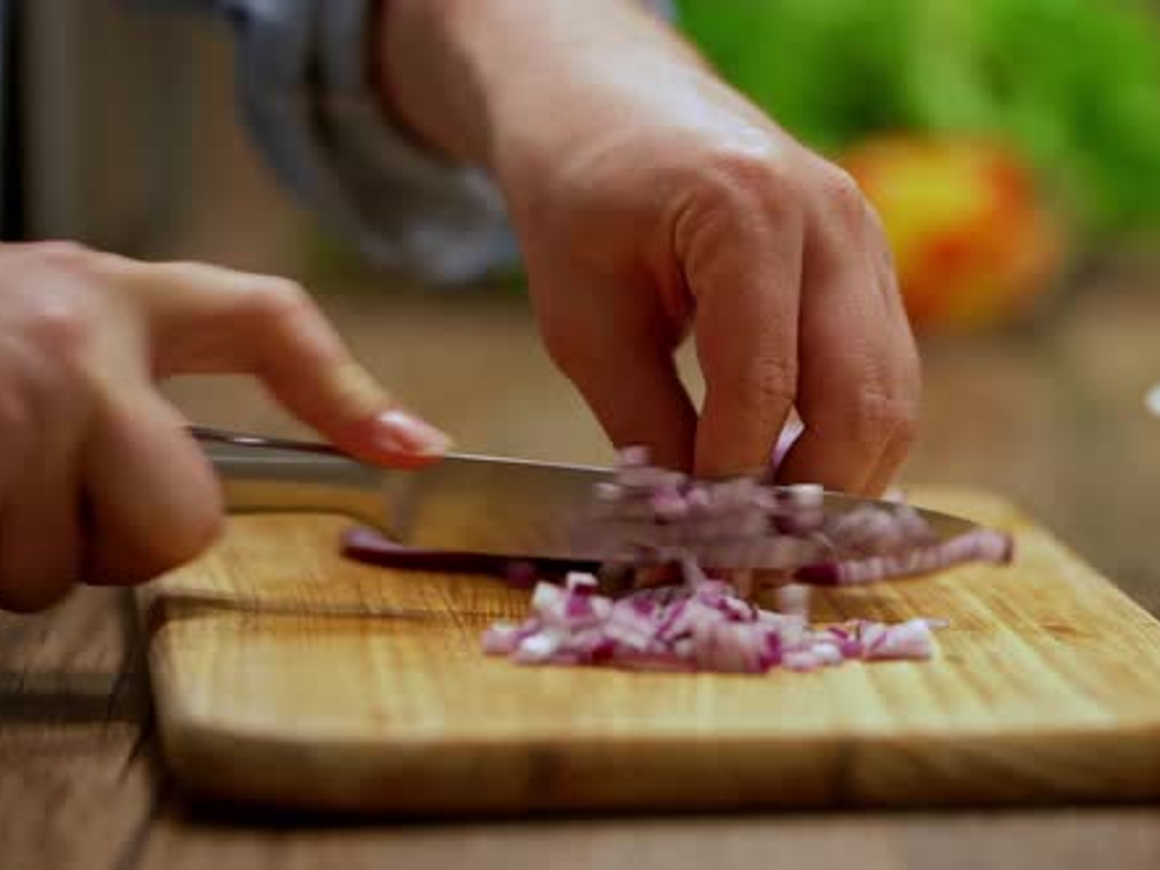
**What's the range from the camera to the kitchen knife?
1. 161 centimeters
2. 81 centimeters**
2

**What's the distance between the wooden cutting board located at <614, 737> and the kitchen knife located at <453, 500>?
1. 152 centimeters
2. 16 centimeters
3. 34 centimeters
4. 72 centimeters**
2

